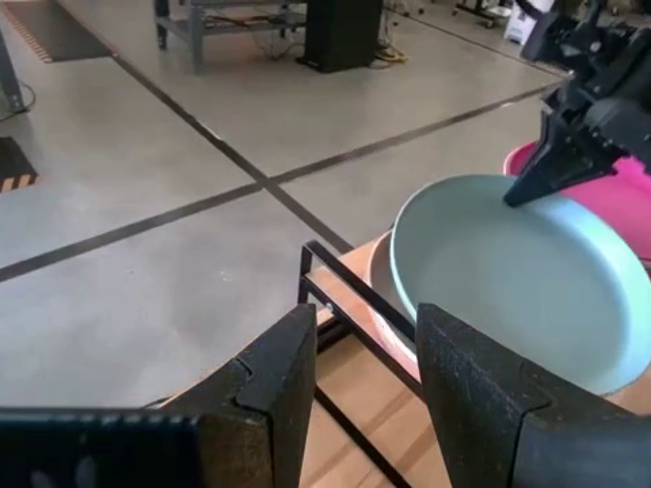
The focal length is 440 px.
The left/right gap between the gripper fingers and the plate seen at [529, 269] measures 0.14 m to the right.
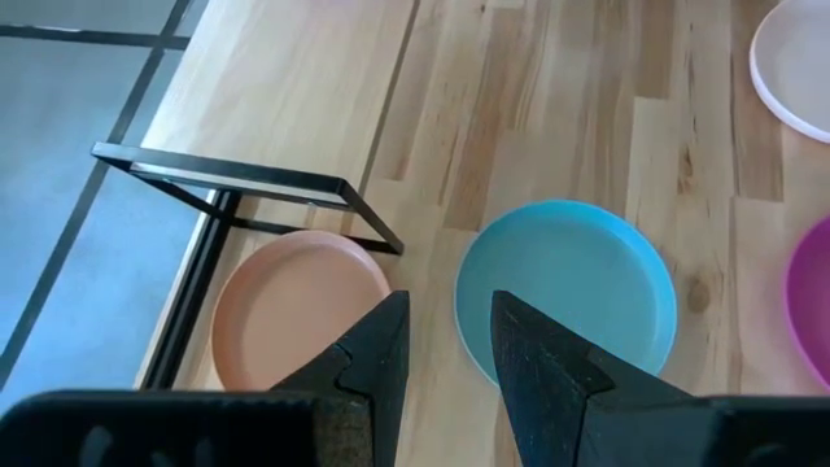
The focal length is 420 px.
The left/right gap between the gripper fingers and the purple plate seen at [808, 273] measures 0.31 m to the right.
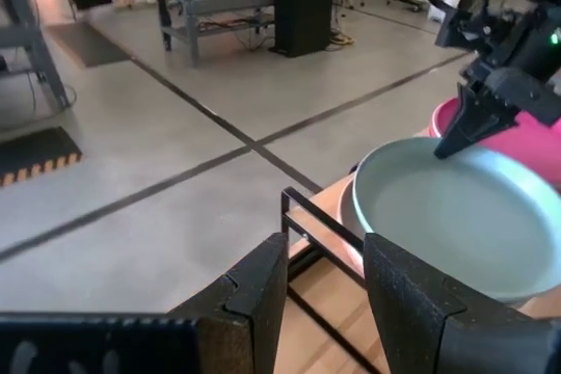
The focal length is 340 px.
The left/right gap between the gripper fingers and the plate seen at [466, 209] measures 0.15 m to the right.
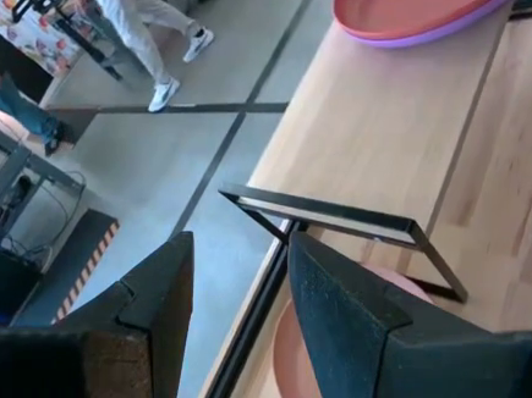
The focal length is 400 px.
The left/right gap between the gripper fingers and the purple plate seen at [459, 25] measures 0.22 m to the right.
